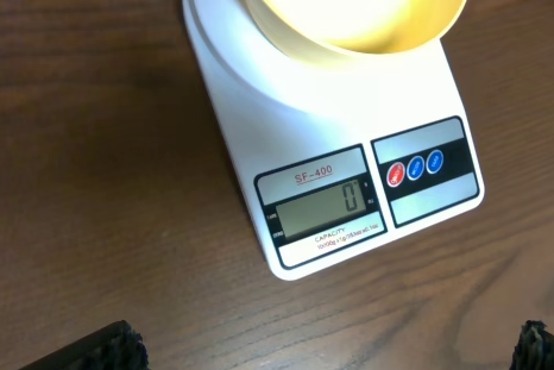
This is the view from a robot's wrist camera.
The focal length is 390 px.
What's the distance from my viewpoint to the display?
~223 mm.

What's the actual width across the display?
~18 mm.

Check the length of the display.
~51 mm.

